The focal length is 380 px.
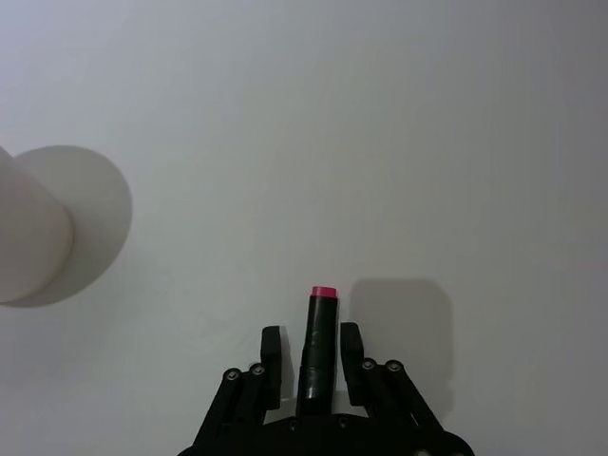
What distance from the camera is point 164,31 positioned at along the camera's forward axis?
0.26 meters

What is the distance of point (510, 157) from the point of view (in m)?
0.24

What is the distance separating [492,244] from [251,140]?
0.16m

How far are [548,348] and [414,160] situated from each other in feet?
0.43

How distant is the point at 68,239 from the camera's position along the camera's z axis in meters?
0.21

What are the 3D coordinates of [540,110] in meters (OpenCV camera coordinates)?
(0.163, -0.081, 0.254)

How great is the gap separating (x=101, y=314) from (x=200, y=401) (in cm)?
7.2

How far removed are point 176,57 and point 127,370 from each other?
7.88 inches

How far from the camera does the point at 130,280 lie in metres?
0.21

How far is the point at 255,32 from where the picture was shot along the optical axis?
0.26m

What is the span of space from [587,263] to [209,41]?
28.2 cm

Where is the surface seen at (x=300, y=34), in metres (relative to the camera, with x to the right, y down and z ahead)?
(-0.001, -0.138, 0.266)

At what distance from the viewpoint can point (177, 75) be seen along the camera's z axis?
24.9cm

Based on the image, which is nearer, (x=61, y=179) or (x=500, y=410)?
(x=500, y=410)

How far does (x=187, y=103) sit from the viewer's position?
0.24 meters

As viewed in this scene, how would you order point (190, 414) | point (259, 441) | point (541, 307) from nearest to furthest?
point (259, 441) < point (190, 414) < point (541, 307)

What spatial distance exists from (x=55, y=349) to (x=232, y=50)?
0.699 ft

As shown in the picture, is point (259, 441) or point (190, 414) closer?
point (259, 441)

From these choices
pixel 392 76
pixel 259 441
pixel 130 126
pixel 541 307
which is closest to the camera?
pixel 259 441

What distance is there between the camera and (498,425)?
0.19 m

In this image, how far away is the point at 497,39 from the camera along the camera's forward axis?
27.1 centimetres

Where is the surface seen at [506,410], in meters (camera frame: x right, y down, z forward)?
(0.109, 0.097, 0.197)

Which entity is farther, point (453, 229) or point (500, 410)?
point (453, 229)
